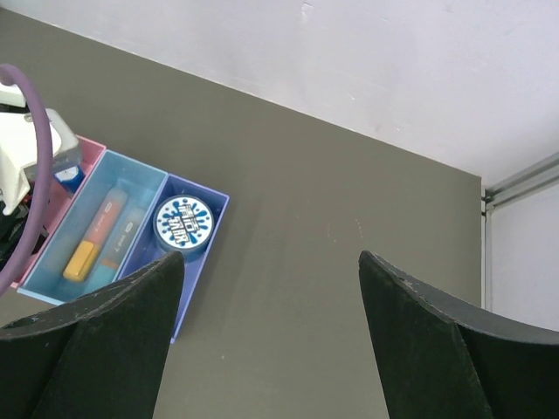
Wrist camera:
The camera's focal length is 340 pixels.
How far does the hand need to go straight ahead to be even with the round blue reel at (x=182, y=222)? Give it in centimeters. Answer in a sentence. The approach depth from the fingertips to the round blue reel at (x=182, y=222) is about 15.0 cm.
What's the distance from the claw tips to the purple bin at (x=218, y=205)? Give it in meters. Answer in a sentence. The gap from the gripper tips to the purple bin at (x=218, y=205) is around 0.271 m.
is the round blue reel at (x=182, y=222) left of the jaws yes
